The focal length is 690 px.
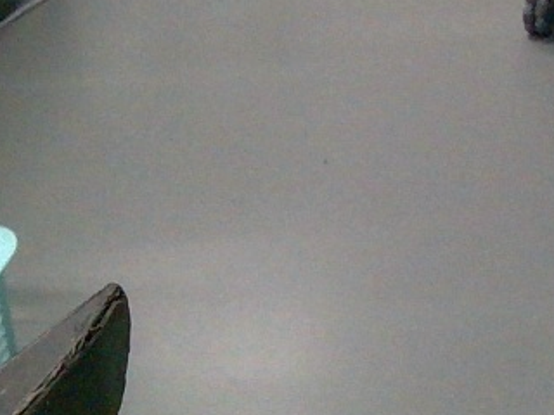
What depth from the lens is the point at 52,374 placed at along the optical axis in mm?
83

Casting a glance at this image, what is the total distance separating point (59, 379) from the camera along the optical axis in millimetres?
83

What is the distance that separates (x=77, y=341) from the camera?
0.088 meters

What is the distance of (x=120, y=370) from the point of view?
100 millimetres
